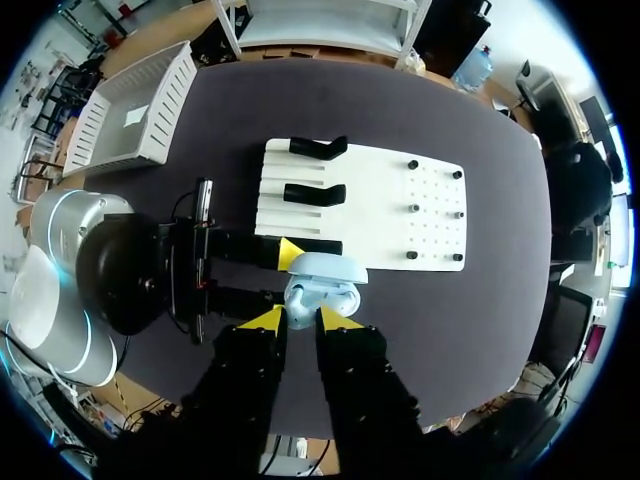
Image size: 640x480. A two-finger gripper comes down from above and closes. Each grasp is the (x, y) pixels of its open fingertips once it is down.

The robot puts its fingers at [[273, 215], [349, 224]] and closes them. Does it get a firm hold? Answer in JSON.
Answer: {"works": false, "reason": "misses"}

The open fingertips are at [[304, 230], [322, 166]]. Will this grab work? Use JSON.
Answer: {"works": false, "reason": "blocked"}

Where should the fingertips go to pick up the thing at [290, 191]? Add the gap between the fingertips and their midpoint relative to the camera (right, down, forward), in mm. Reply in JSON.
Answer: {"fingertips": [[312, 215], [315, 180]], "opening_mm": 43, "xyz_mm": [8, -42, 247]}

